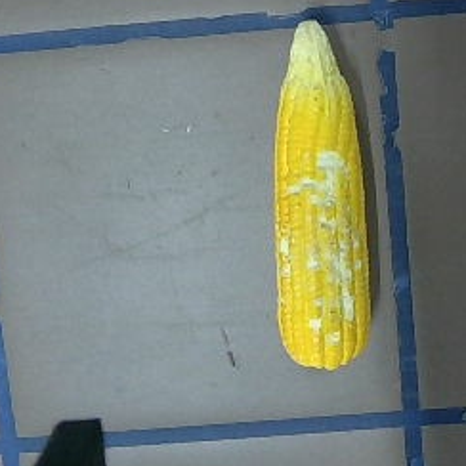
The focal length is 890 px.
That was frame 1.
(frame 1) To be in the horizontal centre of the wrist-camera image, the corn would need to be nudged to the left.
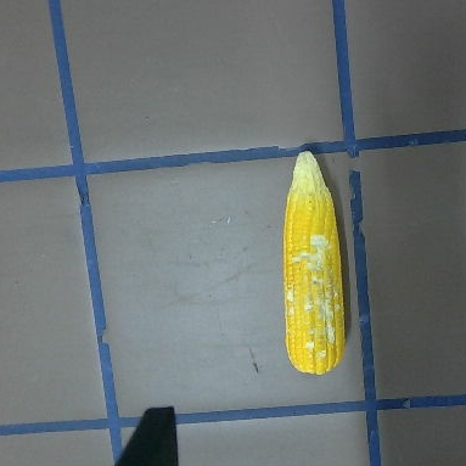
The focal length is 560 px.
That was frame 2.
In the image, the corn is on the right.
